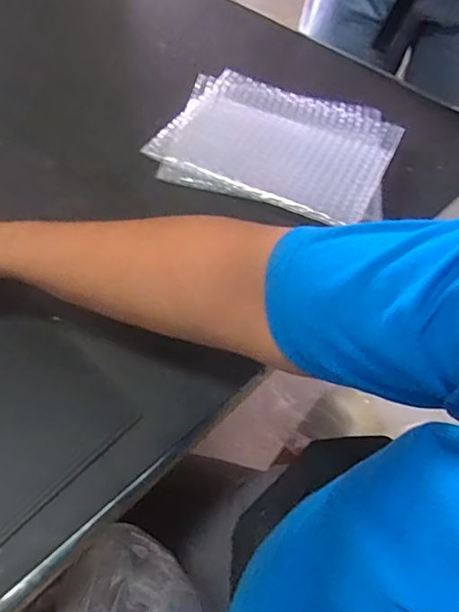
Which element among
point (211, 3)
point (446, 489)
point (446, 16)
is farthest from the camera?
point (211, 3)

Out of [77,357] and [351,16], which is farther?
[351,16]

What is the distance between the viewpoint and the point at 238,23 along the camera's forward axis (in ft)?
2.779

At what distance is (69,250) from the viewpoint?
35.3 cm

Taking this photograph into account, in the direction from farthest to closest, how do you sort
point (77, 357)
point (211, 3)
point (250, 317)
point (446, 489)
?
1. point (211, 3)
2. point (77, 357)
3. point (250, 317)
4. point (446, 489)

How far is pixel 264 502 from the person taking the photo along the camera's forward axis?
1.525 ft

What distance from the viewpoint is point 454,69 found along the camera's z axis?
32.47 inches

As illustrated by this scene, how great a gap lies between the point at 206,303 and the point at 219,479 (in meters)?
0.326

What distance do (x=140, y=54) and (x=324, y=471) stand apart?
651mm

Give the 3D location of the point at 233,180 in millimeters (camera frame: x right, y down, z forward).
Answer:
(2, -139, 559)

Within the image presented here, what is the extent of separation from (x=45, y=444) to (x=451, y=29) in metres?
0.794

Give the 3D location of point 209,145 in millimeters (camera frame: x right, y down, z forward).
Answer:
(-26, -188, 590)

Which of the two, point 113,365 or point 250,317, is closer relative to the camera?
point 250,317

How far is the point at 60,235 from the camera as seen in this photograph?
361 millimetres

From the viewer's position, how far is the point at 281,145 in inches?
24.54

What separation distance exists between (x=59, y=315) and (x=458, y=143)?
0.559 meters

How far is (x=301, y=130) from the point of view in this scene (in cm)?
65.6

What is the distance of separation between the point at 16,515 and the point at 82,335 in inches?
5.93

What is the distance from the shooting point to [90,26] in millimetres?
769

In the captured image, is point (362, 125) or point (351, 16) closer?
point (362, 125)

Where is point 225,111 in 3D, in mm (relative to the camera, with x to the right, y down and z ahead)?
(-9, -256, 663)

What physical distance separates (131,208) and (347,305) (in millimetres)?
348

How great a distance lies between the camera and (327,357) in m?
0.305
